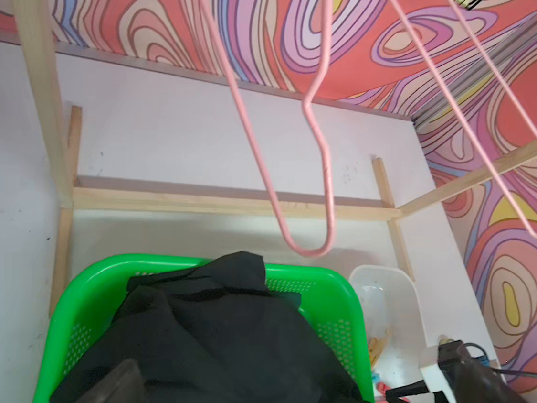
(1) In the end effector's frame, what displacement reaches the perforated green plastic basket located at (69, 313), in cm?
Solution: 22.0 centimetres left, 14.5 centimetres down, 16.7 centimetres forward
